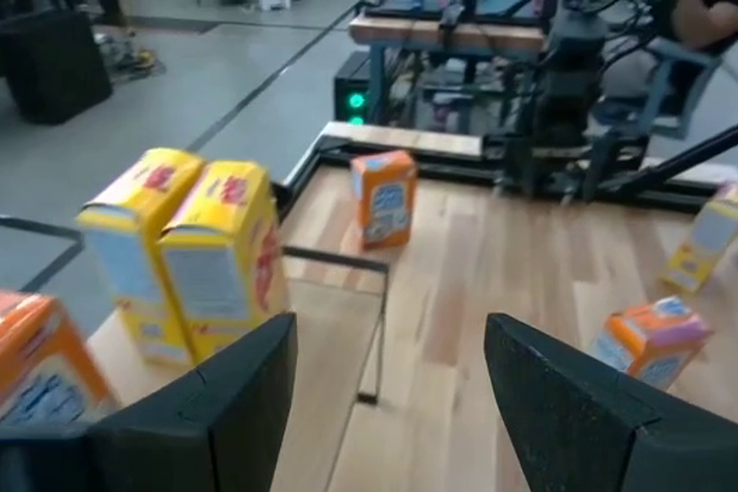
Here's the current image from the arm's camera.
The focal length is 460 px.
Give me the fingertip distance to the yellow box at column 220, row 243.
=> 13.3cm
